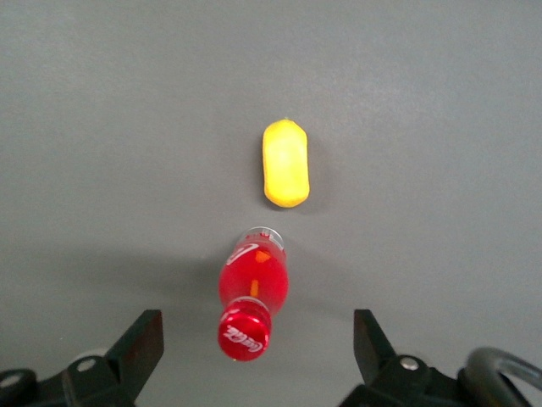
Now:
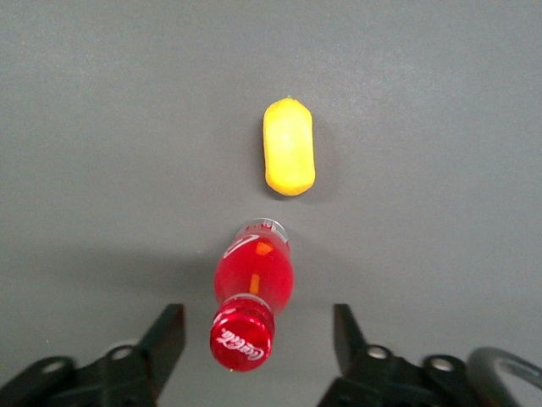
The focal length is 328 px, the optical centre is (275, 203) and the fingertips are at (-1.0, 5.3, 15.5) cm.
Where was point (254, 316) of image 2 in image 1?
[254, 315]
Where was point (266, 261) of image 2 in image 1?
[264, 268]
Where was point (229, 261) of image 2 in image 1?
[233, 268]
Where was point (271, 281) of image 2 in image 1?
[269, 285]
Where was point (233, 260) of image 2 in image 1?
[235, 267]
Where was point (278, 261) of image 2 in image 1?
[275, 268]
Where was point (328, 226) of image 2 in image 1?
[321, 235]
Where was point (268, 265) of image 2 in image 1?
[266, 272]
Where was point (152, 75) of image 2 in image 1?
[160, 96]
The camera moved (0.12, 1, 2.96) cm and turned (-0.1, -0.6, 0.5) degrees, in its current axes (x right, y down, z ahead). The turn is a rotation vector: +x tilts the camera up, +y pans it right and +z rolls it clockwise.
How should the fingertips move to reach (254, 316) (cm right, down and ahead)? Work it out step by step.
Match in image 1: (254, 315)
Lens distortion: small
Without the rotation = (254, 315) rotated by (0.1, 0.6, -0.5) degrees = (258, 314)
Shift in x = 258 − 254 = 4 px, too small to triangulate
Depth by eye ≈ 13.5 cm
Right of the camera = (x − centre x) × depth / focal length = (254 − 275) × 13.5 / 328 = -0.9 cm
Down from the camera = (y − centre y) × depth / focal length = (316 − 203) × 13.5 / 328 = 4.7 cm
Offset = (right, down, depth) − fingertips = (-0.9, 4.7, 13.5) − (-1.0, 5.3, 15.5) = (0.1, -0.6, -2.0) cm
Between the fingers? yes
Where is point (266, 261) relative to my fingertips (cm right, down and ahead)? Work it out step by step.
Match in image 1: (264, 268)
Lens distortion: small
Without the rotation = (264, 268) rotated by (0.1, 0.6, -0.5) degrees = (268, 267)
Shift in y = 267 − 261 = 6 px, too small to triangulate
Depth by eye ≈ 19.2 cm
Right of the camera = (x − centre x) × depth / focal length = (266 − 275) × 19.2 / 328 = -0.5 cm
Down from the camera = (y − centre y) × depth / focal length = (261 − 203) × 19.2 / 328 = 3.4 cm
Offset = (right, down, depth) − fingertips = (-0.5, 3.4, 19.2) − (-1.0, 5.3, 15.5) = (0.5, -1.9, 3.7) cm
Between the fingers? no
